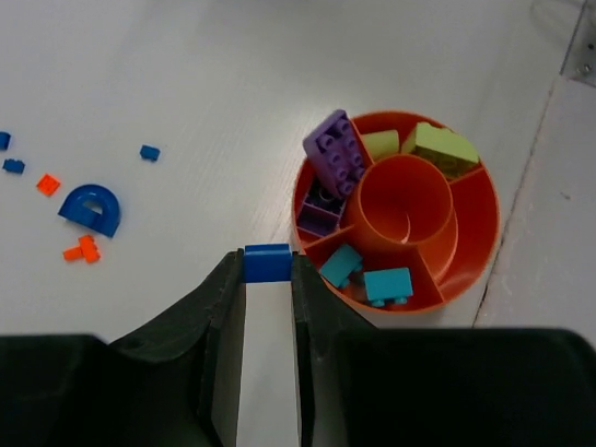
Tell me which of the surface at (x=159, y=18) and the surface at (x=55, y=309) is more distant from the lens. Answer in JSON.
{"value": "surface at (x=159, y=18)"}
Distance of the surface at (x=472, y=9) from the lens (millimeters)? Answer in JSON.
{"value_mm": 445}
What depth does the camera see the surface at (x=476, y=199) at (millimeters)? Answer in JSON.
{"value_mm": 331}
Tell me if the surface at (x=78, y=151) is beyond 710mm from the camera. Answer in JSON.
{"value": false}
